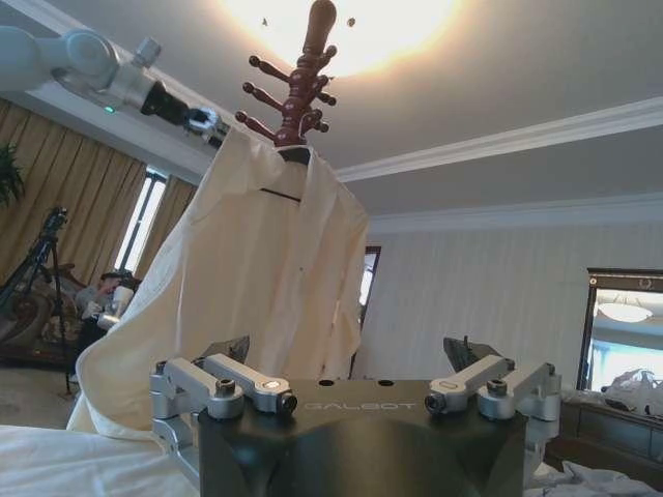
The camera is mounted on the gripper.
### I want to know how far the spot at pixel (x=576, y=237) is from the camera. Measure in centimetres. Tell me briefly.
Roughly 325 centimeters.

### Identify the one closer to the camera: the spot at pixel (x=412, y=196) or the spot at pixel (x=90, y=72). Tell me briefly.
The spot at pixel (x=90, y=72), by the look of it.

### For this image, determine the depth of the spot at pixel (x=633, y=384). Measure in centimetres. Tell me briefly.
Close to 246 centimeters.

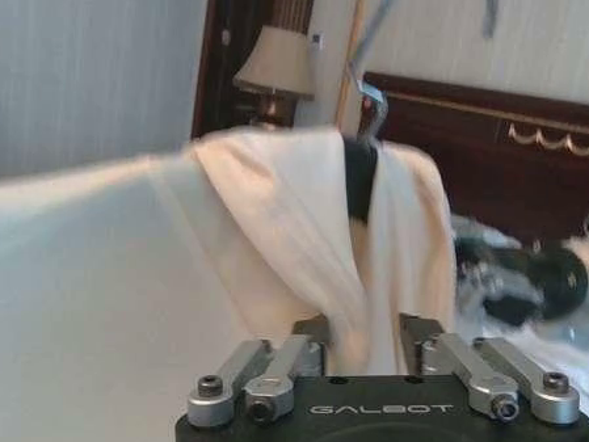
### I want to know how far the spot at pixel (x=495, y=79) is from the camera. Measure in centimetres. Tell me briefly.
Roughly 196 centimeters.

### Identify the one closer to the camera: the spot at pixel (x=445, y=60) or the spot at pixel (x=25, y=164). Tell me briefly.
The spot at pixel (x=445, y=60), by the look of it.

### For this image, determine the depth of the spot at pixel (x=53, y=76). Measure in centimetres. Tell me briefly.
Close to 315 centimeters.

